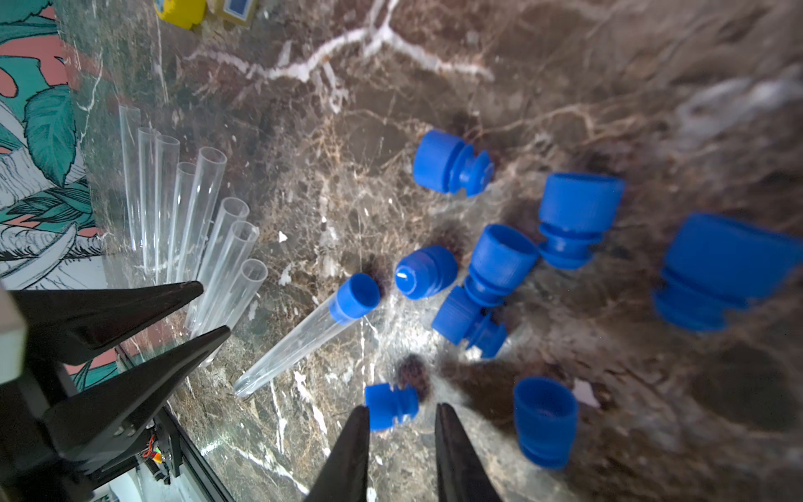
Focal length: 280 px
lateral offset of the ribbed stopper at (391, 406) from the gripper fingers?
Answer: left: 0.3 cm
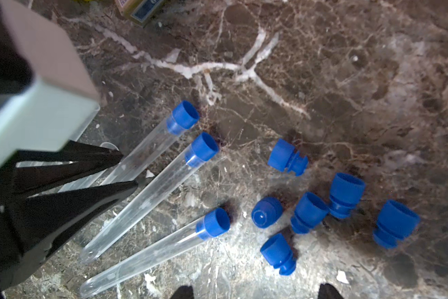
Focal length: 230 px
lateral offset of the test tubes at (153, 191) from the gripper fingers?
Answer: left: 7.3 cm
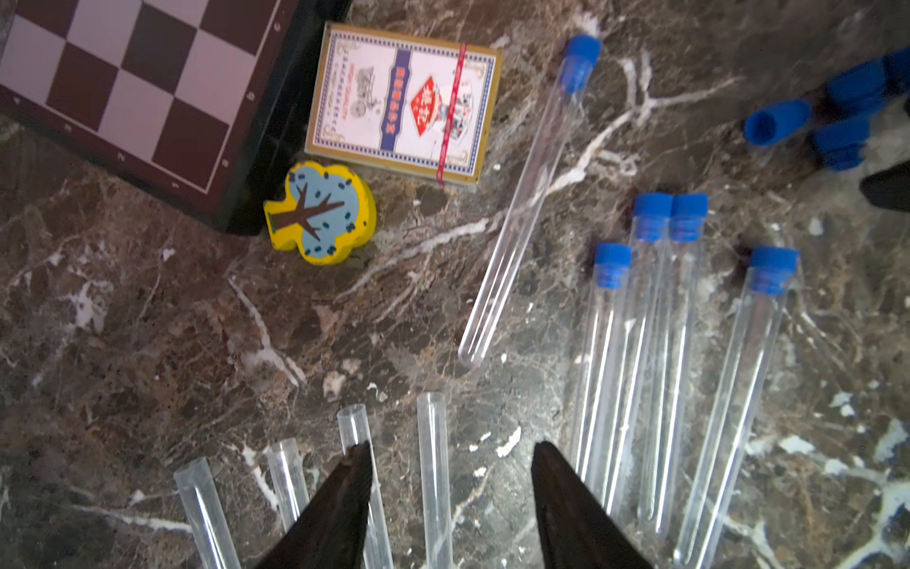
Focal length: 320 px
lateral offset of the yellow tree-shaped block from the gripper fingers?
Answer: left: 6.5 cm
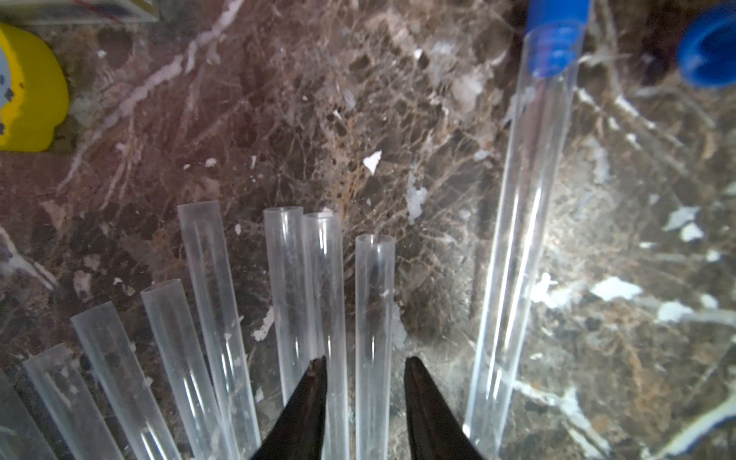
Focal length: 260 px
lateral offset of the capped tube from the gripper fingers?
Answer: right: 6.0 cm
